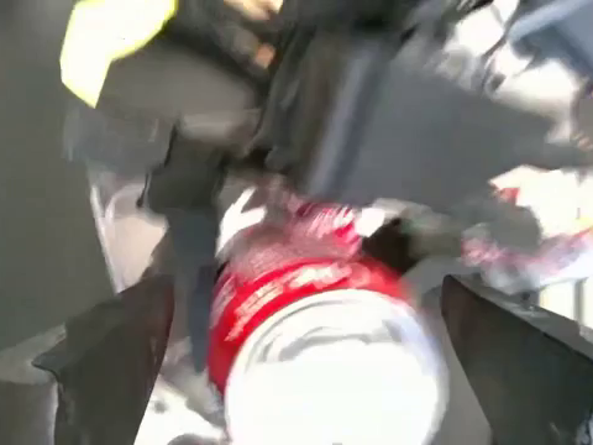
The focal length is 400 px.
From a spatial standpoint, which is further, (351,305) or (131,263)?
(131,263)

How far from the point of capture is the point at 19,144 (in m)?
0.317

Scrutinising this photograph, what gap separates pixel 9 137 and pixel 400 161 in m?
0.347

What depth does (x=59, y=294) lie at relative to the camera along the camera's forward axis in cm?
29.5

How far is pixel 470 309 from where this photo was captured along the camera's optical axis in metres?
0.094

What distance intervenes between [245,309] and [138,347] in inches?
1.21

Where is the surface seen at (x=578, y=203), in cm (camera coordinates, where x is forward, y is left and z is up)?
(38.1, -25.7, 1.7)

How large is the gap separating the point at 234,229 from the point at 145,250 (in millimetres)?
141

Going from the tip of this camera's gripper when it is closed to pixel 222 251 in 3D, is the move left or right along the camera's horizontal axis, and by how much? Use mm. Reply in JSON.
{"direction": "left", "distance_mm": 29}

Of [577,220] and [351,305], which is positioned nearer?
[351,305]

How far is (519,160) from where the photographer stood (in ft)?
0.323

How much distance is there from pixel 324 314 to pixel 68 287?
27.0 centimetres

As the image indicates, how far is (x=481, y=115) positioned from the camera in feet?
0.300

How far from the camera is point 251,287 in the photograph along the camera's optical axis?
10.9 cm

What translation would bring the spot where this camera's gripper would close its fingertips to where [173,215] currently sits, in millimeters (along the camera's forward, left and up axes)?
(19, 43, 21)

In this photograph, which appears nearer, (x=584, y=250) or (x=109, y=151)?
(x=109, y=151)

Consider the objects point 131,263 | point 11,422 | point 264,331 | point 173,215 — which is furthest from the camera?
point 131,263

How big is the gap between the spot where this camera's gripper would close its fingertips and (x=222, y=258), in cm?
4.3

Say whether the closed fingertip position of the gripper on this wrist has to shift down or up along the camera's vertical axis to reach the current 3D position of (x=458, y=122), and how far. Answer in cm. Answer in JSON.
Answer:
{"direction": "up", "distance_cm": 4.1}

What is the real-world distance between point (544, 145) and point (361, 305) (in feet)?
0.190

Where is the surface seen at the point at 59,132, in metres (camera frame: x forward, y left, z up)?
(0.333, 0.206, 0.078)

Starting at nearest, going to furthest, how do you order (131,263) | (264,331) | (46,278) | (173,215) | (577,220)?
1. (264,331)
2. (173,215)
3. (131,263)
4. (46,278)
5. (577,220)

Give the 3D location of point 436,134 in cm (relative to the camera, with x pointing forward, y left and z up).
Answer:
(9.3, -3.2, 2.0)

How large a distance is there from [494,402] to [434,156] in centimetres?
5.5

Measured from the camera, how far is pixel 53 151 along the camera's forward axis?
327 millimetres

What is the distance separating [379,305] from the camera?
0.107 meters

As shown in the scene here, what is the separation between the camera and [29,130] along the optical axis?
0.324 metres
